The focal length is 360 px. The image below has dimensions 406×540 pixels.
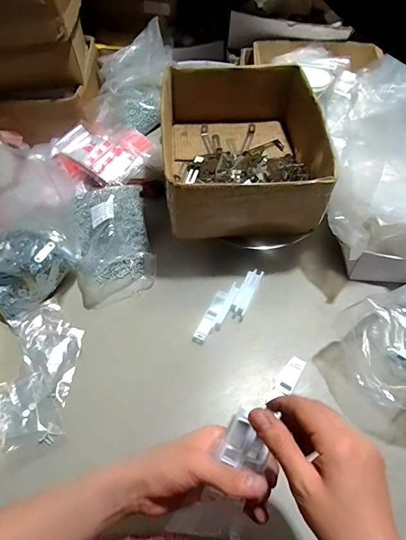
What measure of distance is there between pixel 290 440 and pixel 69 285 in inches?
18.42

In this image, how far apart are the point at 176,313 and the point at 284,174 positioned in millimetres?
295

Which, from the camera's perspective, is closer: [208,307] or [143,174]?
[208,307]

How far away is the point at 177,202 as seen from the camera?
1.725 ft

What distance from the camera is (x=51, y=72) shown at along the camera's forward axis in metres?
0.70

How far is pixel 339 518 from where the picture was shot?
10.07 inches

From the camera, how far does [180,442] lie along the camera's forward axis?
33.4cm

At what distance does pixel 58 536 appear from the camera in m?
0.31

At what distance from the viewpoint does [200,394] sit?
53.9 cm

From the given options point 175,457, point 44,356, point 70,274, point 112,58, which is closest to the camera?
point 175,457

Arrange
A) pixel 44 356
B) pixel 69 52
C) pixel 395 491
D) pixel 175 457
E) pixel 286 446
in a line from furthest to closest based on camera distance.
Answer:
pixel 69 52 > pixel 44 356 > pixel 395 491 > pixel 175 457 > pixel 286 446

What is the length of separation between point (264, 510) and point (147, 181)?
60.8cm

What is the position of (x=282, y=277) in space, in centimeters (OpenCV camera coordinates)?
(14.2, 1.3, 64.0)

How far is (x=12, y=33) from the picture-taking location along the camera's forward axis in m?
0.62

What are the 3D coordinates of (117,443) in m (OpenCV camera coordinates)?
(-0.119, 0.242, 0.500)

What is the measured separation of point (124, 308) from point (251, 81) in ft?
1.62

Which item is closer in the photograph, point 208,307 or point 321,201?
point 321,201

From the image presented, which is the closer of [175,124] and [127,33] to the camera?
[175,124]

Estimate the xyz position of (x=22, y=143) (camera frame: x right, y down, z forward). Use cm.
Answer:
(-38.7, -27.1, 77.1)

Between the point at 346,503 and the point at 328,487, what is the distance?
0.048 feet

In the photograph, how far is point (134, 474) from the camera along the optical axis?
0.32 m

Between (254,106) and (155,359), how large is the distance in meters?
0.54

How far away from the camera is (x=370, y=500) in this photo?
0.854 ft
